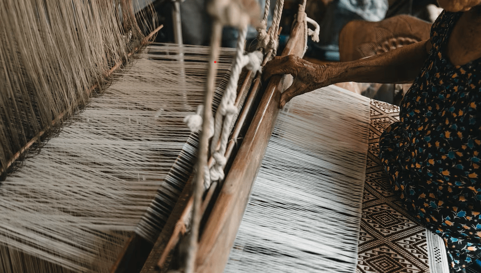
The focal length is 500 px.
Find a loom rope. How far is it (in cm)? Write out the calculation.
Pixel: (230, 106)
Opposite edges: (206, 186), (245, 26)
Size in the image = √((245 - 206)² + (186 - 26)²) = 165 px
Real size ≈ 36.0 cm
Depth = focal length × real size / size in the image = 500 × 36.0 / 165 = 109.1 cm
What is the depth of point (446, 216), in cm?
139.9
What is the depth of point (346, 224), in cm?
142.8
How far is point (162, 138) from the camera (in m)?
1.405
